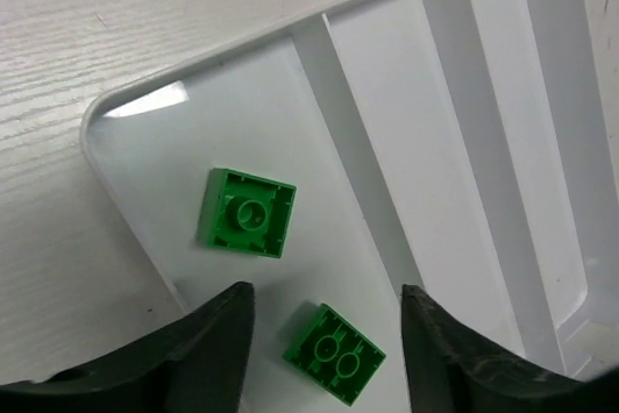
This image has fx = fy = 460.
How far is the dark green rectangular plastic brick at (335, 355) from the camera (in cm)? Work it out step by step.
Actual size ≈ 3.2 cm
Opposite edges: (315, 382), (355, 329)
Size in the image = √((355 - 315)² + (382 - 329)²) = 66 px
Depth = focal length × actual size / size in the image = 460 × 3.2 / 66 = 22.3 cm
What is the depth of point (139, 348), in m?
0.09
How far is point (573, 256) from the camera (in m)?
0.34
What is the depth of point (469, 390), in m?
0.07
